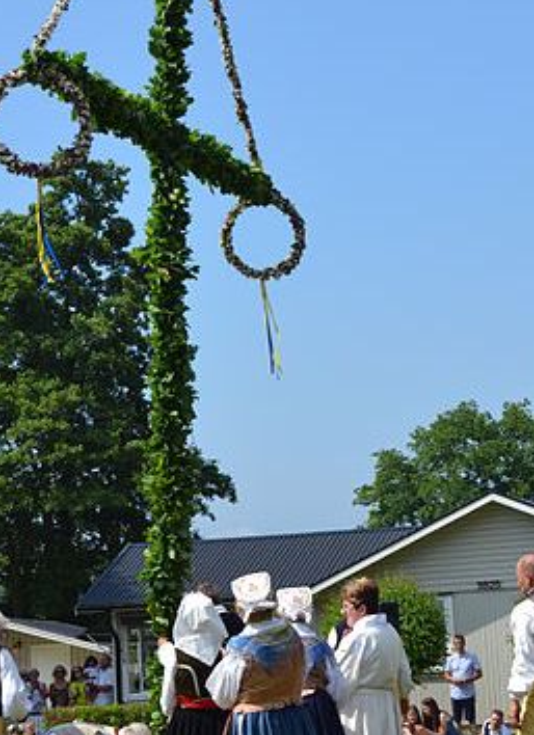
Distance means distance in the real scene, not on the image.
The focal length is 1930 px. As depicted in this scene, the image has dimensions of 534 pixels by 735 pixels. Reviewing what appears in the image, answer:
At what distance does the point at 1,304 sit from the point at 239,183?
4576cm

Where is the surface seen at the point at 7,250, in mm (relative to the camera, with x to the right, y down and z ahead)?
(-8383, -3781, 62131)

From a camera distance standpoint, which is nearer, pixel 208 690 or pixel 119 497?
pixel 208 690

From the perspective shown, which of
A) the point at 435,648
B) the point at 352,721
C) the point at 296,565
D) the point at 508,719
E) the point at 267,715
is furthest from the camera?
the point at 296,565

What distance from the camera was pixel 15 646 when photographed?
54734mm

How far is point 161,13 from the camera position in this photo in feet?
49.5

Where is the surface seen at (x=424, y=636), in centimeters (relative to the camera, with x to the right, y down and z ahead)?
(305, 519, 3792)

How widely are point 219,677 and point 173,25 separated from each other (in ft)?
19.1

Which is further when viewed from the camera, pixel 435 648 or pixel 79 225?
pixel 79 225

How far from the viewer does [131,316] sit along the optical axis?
202ft

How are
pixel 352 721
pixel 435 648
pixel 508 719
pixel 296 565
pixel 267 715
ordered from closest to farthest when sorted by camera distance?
pixel 267 715 < pixel 352 721 < pixel 508 719 < pixel 435 648 < pixel 296 565

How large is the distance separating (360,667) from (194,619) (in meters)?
1.59

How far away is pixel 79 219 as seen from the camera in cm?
6256

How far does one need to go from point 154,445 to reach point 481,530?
28776 millimetres

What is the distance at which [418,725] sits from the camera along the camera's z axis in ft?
97.7

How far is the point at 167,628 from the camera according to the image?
14.0 metres

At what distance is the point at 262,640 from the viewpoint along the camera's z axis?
11.4 meters

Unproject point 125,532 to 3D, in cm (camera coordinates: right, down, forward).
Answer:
(-440, 513, 6052)

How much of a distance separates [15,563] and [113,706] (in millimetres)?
20894

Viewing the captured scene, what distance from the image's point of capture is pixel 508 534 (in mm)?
42573

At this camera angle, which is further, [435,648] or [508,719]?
[435,648]

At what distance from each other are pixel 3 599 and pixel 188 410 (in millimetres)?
49347

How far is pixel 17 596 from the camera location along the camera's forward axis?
6100cm
